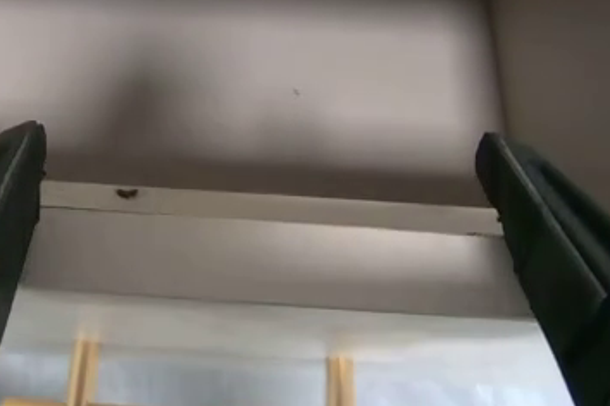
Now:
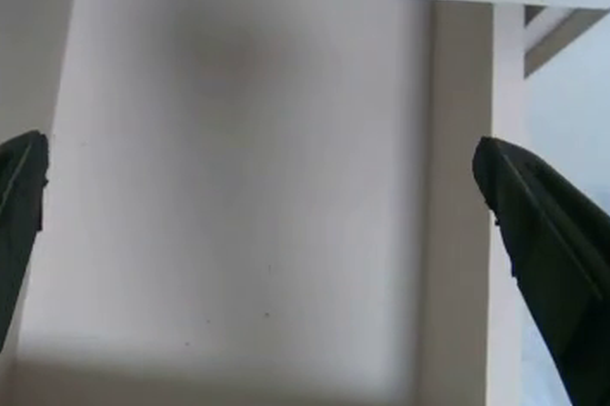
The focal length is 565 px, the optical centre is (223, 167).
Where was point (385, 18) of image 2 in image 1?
[417, 41]
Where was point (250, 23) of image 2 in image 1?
[221, 50]
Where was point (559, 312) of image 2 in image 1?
on the gripper
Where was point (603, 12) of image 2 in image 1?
out of view
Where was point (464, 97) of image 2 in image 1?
out of view
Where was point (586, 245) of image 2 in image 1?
on the gripper
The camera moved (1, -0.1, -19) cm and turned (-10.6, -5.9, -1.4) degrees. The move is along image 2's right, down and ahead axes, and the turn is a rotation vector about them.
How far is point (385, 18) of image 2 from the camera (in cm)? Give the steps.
Same point in image 1: (417, 41)
Lens distortion: small
Without the rotation = (417, 41) rotated by (10.6, 5.9, 1.4) degrees = (504, -77)
Disparity in x = 504 - 385 = 119 px
Pixels from centre = 504 - 223 = 281 px
Depth = (focal length * move right - pixels from centre * move ahead) / disparity = (565 * 1 - 281 * (-19)) / 119 = (565 - (-5339)) / 119 = 5904 / 119 = 49.6 cm
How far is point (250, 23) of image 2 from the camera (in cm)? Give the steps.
Same point in image 1: (221, 50)
Lens distortion: small
Without the rotation = (221, 50) rotated by (10.6, 5.9, 1.4) degrees = (286, -65)
Disparity in y = -65 - 23 = -88 px
Pixels from centre = -65 - 167 = -232 px
Depth = (focal length * move down - pixels from centre * move ahead) / disparity = (565 * (-0.1) - (-232) * (-19)) / (-88) = (-56.5 - 4408) / (-88) = -4464.5 / (-88) = 50.7 cm
